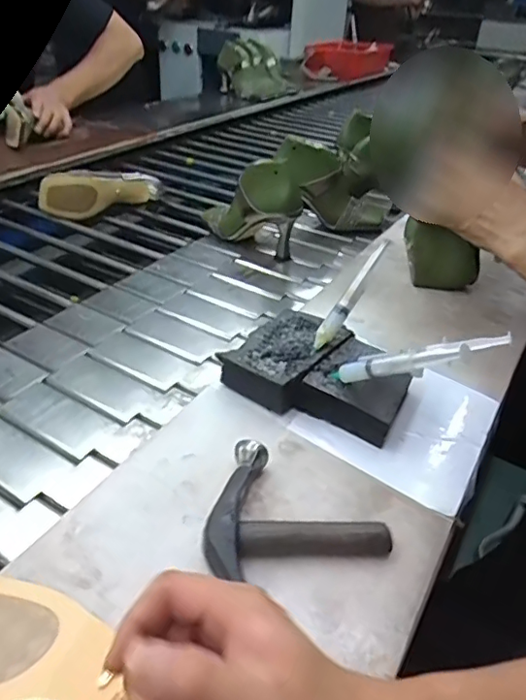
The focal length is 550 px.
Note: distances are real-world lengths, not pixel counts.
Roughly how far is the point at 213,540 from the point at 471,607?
1.918ft

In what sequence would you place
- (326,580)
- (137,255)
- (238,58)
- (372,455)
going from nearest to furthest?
(326,580)
(372,455)
(137,255)
(238,58)

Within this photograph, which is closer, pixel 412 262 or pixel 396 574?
pixel 396 574

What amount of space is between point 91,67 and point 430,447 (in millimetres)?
1268

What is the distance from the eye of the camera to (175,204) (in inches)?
42.80

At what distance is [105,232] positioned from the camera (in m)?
0.962

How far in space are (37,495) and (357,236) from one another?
72.8 cm

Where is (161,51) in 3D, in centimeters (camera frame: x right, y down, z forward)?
(-44.0, -129.4, 238.3)

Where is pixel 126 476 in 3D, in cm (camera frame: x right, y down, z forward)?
(-10.9, 10.2, 44.1)

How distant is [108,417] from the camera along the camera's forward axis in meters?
0.576

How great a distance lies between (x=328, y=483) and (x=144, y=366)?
29.2cm

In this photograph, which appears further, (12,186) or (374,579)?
(12,186)

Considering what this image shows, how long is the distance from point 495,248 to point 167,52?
2198 mm

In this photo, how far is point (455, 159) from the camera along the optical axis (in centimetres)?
66.3

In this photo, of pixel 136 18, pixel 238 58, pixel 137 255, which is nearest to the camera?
pixel 137 255

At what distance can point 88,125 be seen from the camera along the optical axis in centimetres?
146.0

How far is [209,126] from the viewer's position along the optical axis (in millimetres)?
1620

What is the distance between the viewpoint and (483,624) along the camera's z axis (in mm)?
779

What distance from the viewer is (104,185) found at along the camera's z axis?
3.296 feet

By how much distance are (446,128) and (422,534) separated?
521mm

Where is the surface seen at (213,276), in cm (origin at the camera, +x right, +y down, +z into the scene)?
(-7.8, -11.4, 85.4)

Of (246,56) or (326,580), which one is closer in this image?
(326,580)

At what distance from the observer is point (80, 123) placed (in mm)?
1463
